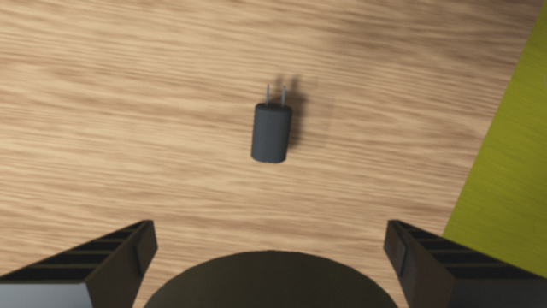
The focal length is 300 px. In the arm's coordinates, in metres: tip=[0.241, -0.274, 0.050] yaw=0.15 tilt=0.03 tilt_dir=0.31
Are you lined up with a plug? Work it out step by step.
Plug: at (271, 131)
Where the gripper would land: (267, 144)
Gap right in the picture ~ 0.004 m
Gap up in the picture ~ 0.012 m
Picture right, in the arm's axes = (cos(yaw), sin(yaw)) = (cos(0.15), sin(0.15)) = (0.989, 0.149)
Picture up, in the arm's axes = (-sin(yaw), cos(yaw)) = (-0.149, 0.989)
Move = gap right * picture right + gap up * picture up = 0.004 * (0.989, 0.149) + 0.012 * (-0.149, 0.989) = (0.002, 0.012) m
New position = tip + move = (0.241, -0.274) + (0.002, 0.012) = (0.243, -0.262) m
Distance to move = sqrt(0.002**2 + 0.012**2) = 0.012 m
Lined up (within 0.02 m)? 0.012 < 0.02, so yes
